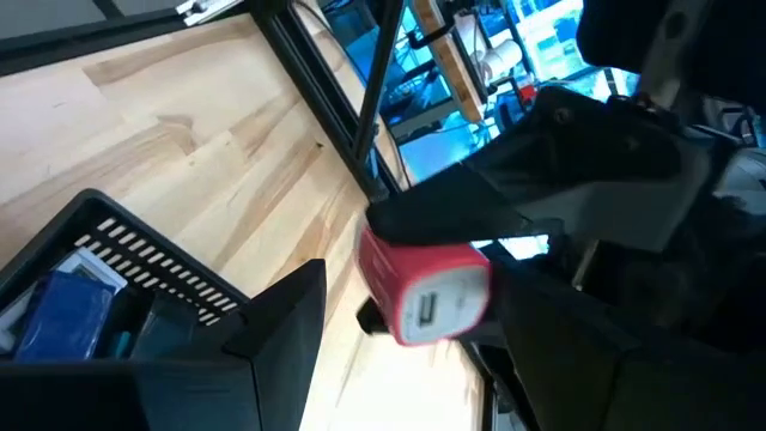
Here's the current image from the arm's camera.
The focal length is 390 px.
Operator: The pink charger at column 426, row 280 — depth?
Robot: 97mm
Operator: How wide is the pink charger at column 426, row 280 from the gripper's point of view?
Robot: 35mm
